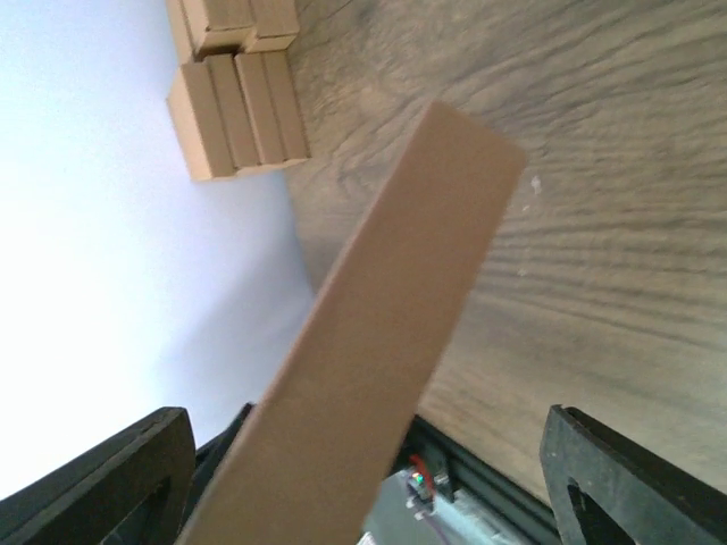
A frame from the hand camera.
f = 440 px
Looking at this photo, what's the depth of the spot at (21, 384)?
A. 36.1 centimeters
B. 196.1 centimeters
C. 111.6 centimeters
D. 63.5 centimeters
D. 63.5 centimeters
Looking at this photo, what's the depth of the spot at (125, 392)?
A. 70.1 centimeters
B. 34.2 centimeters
A. 70.1 centimeters
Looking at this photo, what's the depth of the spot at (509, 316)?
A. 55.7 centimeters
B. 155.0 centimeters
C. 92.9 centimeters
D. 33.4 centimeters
D. 33.4 centimeters
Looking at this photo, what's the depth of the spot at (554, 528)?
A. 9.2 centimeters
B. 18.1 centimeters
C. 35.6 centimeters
C. 35.6 centimeters
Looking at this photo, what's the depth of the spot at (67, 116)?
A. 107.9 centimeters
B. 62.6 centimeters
B. 62.6 centimeters
